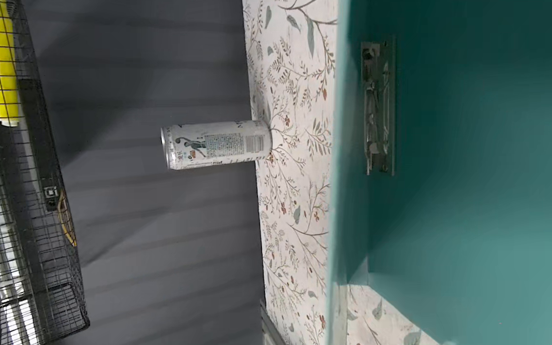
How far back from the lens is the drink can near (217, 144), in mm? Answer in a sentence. It's about 473 mm away.
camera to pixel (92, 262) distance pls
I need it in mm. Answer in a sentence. I'd say 586 mm.
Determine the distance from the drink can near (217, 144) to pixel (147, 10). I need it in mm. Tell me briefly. roughly 241 mm
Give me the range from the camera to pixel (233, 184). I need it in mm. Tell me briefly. Looks like 643 mm.
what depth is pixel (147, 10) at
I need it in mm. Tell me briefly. Estimated at 554 mm.
